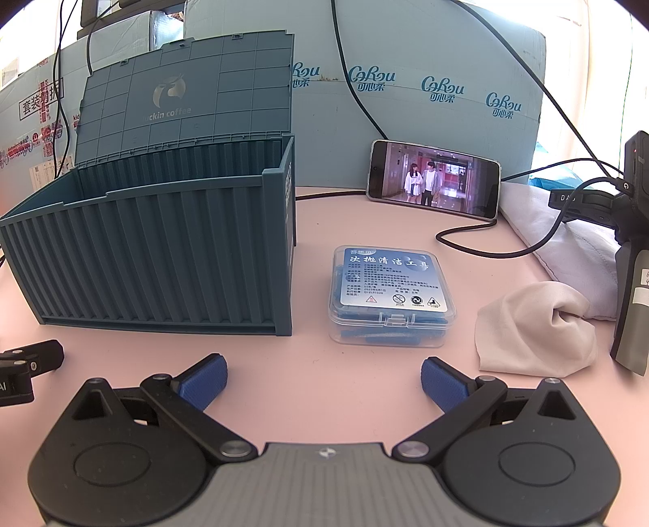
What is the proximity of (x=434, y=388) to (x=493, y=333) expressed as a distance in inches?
3.26

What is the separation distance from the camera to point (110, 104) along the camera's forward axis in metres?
0.18

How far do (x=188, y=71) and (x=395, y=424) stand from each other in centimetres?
29.0

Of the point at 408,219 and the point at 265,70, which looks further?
the point at 408,219

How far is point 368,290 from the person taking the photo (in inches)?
6.66

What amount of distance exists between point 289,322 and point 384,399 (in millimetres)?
68

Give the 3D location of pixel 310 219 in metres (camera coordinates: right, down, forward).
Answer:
(-0.014, -0.070, 0.304)

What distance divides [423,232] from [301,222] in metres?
0.12

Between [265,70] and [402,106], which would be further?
[402,106]

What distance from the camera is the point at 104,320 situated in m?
0.17

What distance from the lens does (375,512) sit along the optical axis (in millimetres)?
39

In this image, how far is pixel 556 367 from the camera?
14.5cm

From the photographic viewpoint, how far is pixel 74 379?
0.13m

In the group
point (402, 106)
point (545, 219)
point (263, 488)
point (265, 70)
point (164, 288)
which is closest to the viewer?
point (263, 488)

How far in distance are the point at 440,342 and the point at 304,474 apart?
141 millimetres

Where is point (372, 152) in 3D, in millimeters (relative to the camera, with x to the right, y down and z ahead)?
(58, -161, 333)

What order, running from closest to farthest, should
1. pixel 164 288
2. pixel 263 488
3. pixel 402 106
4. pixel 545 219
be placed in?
pixel 263 488 < pixel 164 288 < pixel 545 219 < pixel 402 106

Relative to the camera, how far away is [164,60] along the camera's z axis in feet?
0.59

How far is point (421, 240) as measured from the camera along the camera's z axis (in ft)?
0.90

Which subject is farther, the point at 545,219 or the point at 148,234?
the point at 545,219

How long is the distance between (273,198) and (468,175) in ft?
0.93

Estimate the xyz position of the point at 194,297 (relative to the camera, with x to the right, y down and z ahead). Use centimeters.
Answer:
(-7.5, 0.5, 16.6)

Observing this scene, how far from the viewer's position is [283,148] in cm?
21.0
